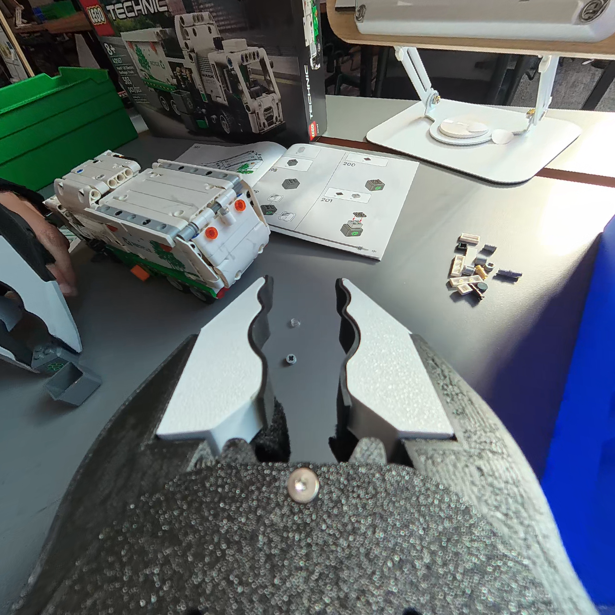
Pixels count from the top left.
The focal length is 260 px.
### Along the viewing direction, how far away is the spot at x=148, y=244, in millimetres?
193 millimetres

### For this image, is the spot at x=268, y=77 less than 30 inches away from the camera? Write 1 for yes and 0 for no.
1

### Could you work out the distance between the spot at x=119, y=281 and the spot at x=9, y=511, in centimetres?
19.6 centimetres

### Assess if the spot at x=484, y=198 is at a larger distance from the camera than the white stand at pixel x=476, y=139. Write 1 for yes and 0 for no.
0

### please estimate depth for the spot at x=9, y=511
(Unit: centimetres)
16.7 centimetres

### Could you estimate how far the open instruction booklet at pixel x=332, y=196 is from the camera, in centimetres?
30.8 centimetres

